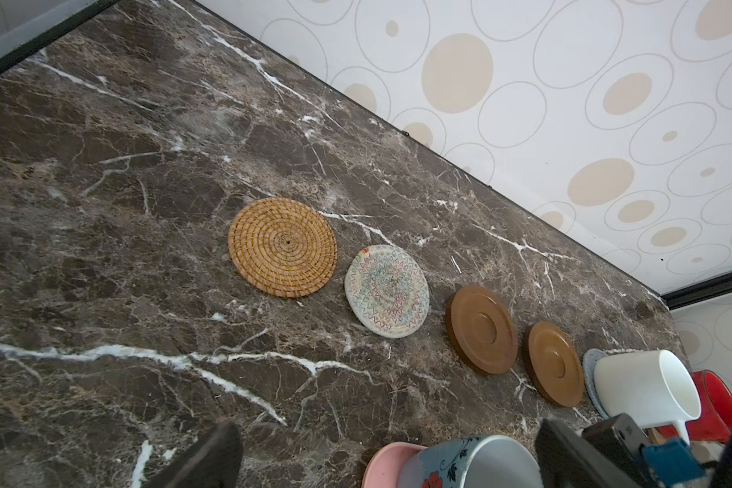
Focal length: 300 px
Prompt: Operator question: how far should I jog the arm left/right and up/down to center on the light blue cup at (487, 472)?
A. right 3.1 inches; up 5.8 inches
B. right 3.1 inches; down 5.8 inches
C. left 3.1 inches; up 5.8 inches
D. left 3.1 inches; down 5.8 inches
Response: B

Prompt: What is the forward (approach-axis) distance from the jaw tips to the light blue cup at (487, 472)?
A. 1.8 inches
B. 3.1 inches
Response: B

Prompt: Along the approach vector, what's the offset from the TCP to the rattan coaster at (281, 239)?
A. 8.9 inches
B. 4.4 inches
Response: A

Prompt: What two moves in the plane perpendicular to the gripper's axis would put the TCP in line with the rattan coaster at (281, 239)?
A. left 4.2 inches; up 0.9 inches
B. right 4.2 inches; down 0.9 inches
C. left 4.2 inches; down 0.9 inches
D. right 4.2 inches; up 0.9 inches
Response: C

